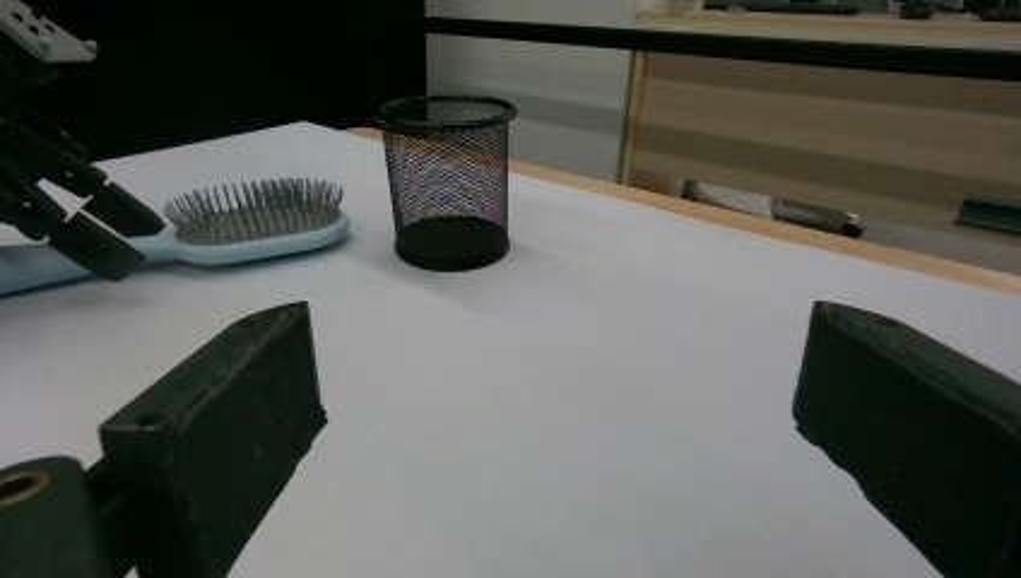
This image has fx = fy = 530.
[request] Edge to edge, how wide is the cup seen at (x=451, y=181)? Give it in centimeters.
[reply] Around 7.5 centimeters.
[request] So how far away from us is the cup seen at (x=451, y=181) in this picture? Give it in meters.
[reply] Around 0.318 meters.
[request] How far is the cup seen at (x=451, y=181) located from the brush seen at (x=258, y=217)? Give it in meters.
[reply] Around 0.149 meters.
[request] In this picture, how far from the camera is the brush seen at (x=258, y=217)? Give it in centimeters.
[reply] Around 36.5 centimeters.
